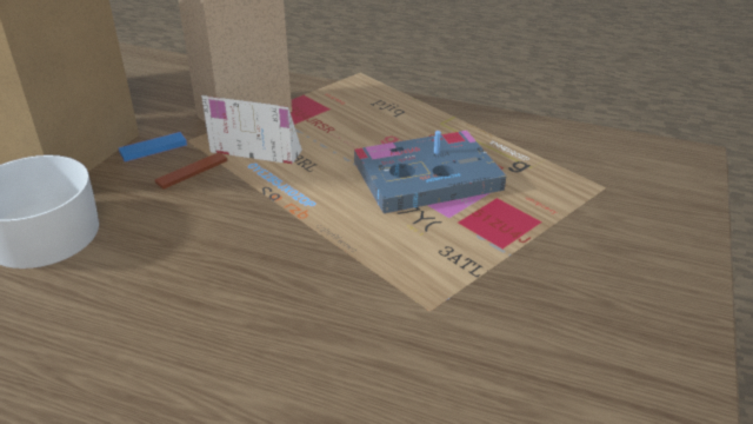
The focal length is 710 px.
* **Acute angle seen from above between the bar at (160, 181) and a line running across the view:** 44 degrees
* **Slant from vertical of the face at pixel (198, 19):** 0 degrees
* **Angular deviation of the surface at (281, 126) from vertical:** 0 degrees
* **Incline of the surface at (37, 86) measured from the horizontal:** 90 degrees
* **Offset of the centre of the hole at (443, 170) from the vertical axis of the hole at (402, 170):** 40 millimeters
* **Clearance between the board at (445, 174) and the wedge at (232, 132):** 62 millimeters
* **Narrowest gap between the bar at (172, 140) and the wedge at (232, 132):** 31 millimeters
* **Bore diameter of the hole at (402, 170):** 26 millimeters
